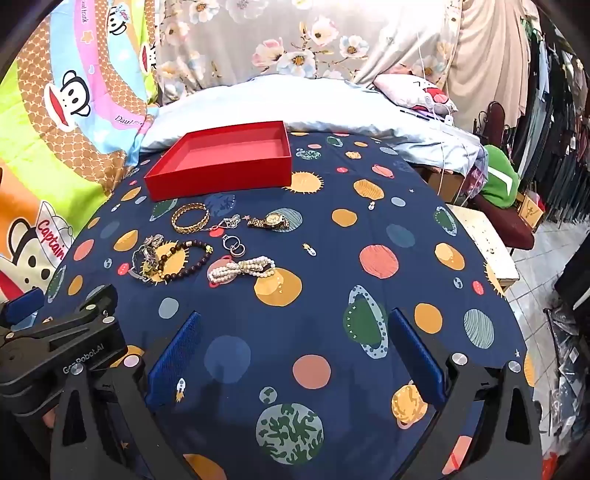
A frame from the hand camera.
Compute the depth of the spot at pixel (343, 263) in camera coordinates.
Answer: It's 24.4 cm away.
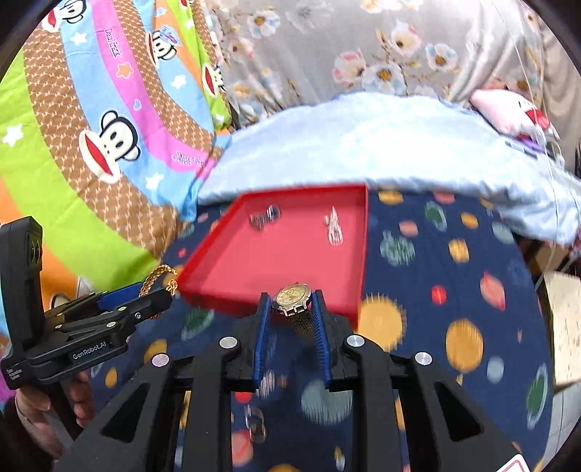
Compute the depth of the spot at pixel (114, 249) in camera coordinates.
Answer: It's 35.9 cm away.
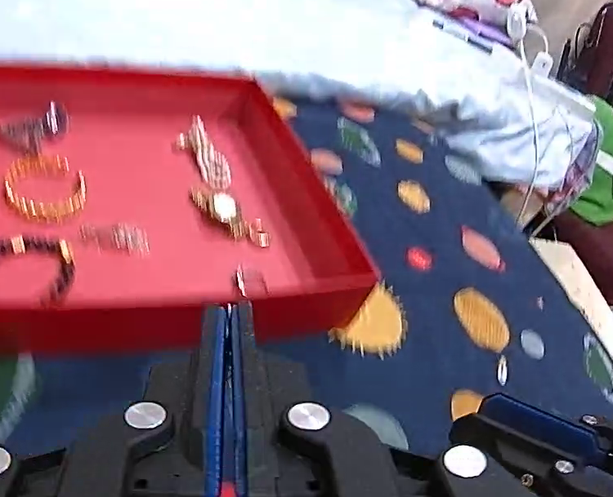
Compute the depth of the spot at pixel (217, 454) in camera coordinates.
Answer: It's 7.7 cm away.
